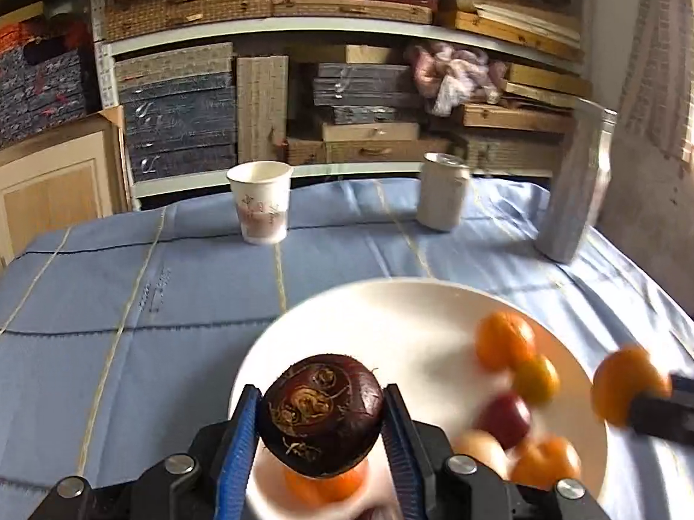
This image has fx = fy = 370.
in this photo, which way does the pale round fruit seen at (476, 443) have to slide to end up at the dark shrivelled fruit seen at (319, 416): right or left?
1) left 2) right
1
To get to the dark shrivelled fruit seen at (319, 416), must the orange fruit seen at (503, 334) move right or left in the picture?
1) right 2) left
2
To be at the white plate seen at (409, 329), must the pale round fruit seen at (476, 443) go farther from the camera or closer to it?
1) closer 2) farther
2
Is the dark shrivelled fruit seen at (319, 416) wider than 2.8 inches across?
1) No 2) Yes
1
Does the dark shrivelled fruit seen at (319, 416) have to move farther from or closer to the camera to get to the orange fruit seen at (503, 334)?
1) farther 2) closer
1
Which way, up or down in the image, would the white plate seen at (409, 329) have to slide to end up at the dark shrivelled fruit seen at (319, 416)?
1) down 2) up
1
